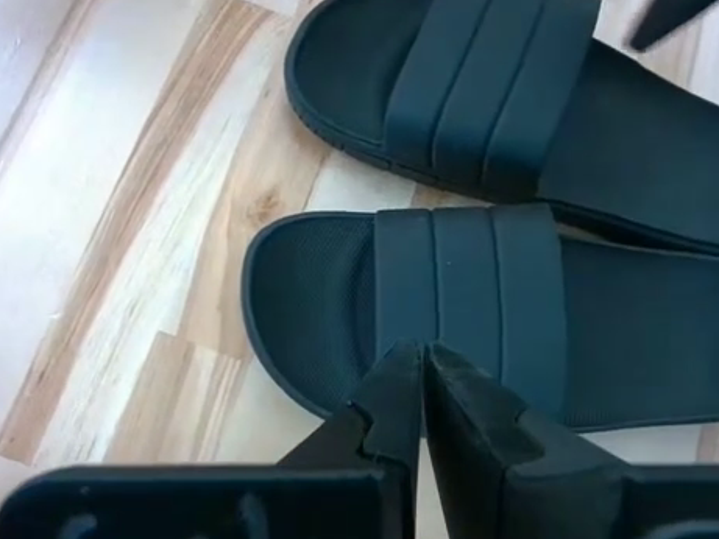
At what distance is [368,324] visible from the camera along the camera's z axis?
0.214 meters

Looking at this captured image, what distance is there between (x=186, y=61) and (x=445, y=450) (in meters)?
0.235

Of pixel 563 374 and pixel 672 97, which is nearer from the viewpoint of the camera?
pixel 563 374

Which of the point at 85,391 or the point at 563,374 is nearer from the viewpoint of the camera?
the point at 563,374

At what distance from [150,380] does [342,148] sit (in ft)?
0.446

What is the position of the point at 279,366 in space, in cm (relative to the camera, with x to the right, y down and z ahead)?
(-3.2, 3.9, 20.5)

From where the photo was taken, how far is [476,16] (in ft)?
0.673

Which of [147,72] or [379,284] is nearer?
[379,284]

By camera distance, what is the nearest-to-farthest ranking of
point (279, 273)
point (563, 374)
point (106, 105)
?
point (563, 374), point (279, 273), point (106, 105)

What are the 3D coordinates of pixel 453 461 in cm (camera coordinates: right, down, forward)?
(1.5, 3.0, 7.9)

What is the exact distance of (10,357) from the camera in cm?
22.0

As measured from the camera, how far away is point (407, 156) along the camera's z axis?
0.223m

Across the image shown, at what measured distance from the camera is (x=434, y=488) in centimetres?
22.7

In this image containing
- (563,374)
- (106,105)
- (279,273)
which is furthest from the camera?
(106,105)

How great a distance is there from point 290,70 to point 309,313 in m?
0.109

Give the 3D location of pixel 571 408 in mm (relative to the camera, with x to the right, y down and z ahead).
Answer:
(89, 59, 209)

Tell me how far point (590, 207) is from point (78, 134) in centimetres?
23.9

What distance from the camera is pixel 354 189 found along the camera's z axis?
247 millimetres

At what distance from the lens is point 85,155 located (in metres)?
0.238

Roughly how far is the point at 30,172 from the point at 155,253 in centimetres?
6.8

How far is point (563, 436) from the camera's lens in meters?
0.063

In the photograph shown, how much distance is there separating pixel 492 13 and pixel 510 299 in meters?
0.119

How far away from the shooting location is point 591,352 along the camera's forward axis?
21.5 centimetres
